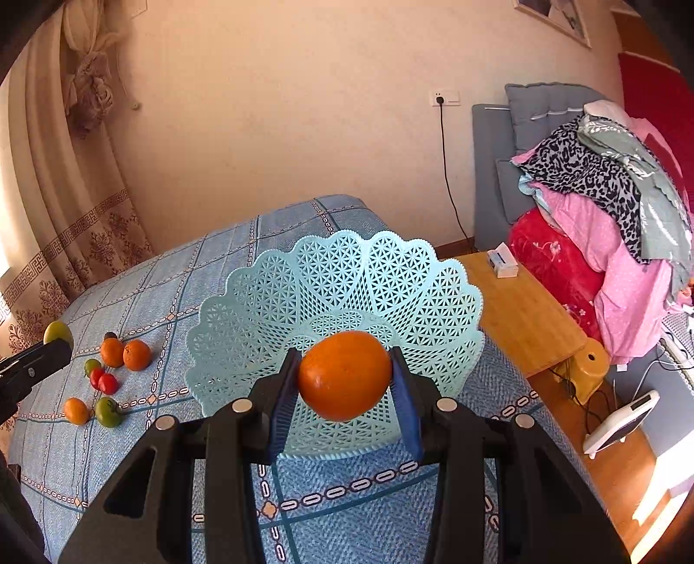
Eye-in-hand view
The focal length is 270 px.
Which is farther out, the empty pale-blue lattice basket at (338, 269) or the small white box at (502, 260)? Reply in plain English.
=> The small white box sits farther back.
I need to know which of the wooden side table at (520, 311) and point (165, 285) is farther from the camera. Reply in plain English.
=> The wooden side table at (520, 311) is more distant.
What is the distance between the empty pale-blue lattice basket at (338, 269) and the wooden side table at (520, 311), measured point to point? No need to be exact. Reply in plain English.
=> Straight line: 77 cm.
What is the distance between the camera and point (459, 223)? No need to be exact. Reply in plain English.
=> That's 144 cm.
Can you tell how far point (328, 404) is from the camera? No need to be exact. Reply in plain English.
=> It's roughly 10 cm from the lens.
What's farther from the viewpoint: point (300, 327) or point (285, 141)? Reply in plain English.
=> The farther one is point (285, 141).
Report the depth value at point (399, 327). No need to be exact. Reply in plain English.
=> Its depth is about 23 cm.
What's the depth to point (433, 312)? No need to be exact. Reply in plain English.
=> About 21 cm.
